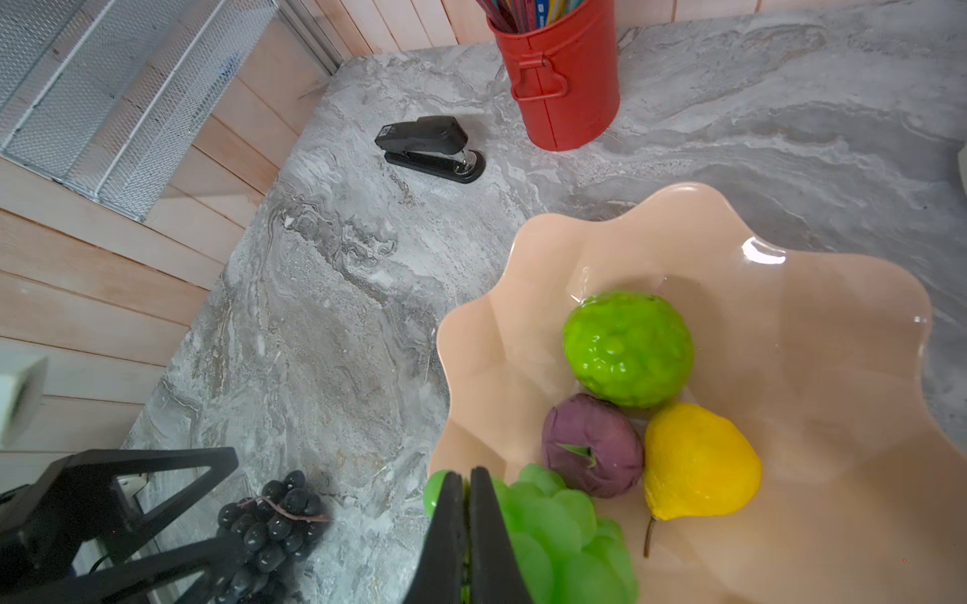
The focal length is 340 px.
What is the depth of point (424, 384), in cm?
31.3
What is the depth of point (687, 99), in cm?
29.4
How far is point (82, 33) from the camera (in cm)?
39.3
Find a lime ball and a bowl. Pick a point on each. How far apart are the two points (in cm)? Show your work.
Lime ball: at (627, 348), depth ≈ 18.2 cm
Bowl: at (837, 340), depth ≈ 16.6 cm
Difference in the image plane ≈ 9.5 cm
Depth difference = 18.2 - 16.6 = 1.6 cm
Total distance = √(difference in the image plane² + depth difference²) = √(9.5² + 1.6²) = 9.6 cm
